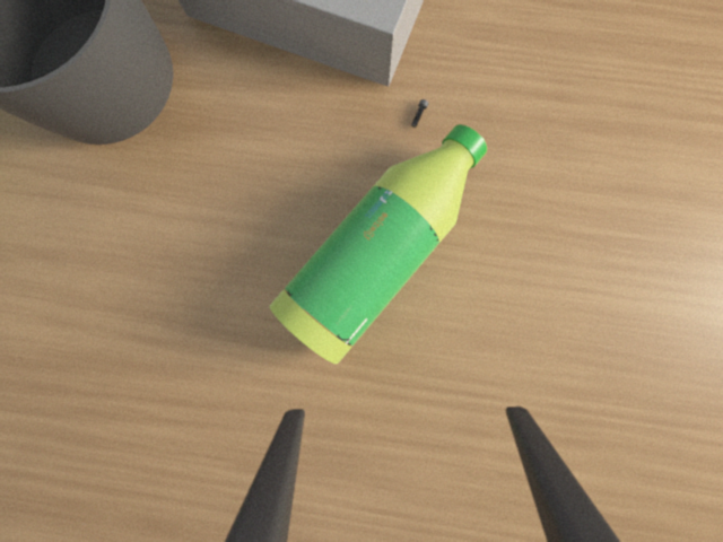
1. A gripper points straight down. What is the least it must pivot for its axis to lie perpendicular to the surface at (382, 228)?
approximately 6°
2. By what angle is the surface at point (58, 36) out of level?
approximately 0°
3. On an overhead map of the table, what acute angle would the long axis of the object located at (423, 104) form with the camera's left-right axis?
approximately 66°
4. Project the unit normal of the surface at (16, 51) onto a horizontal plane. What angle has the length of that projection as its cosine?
approximately 7°
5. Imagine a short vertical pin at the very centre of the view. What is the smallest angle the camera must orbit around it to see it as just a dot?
approximately 6°
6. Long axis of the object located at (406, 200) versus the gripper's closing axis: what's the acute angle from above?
approximately 48°
